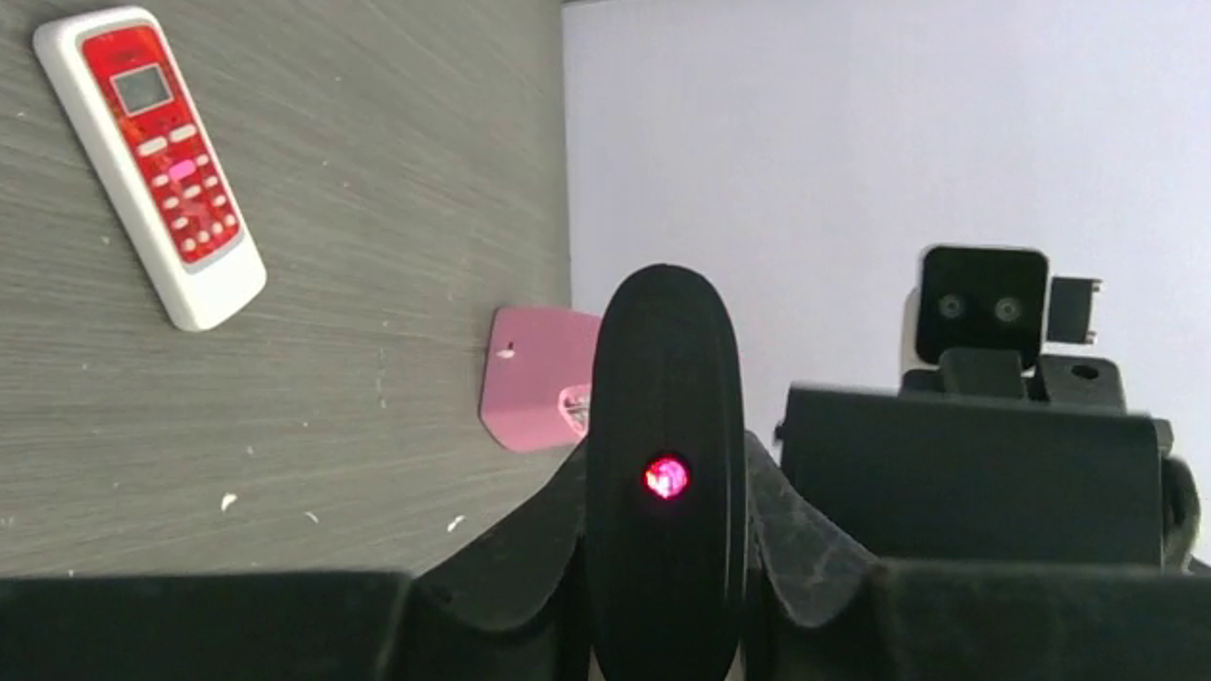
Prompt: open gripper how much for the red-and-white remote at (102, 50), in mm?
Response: I'd estimate 50 mm.

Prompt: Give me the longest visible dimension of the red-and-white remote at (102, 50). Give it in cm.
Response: Maybe 13.3 cm.

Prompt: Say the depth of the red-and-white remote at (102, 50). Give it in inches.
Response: It's about 12.7 in away.

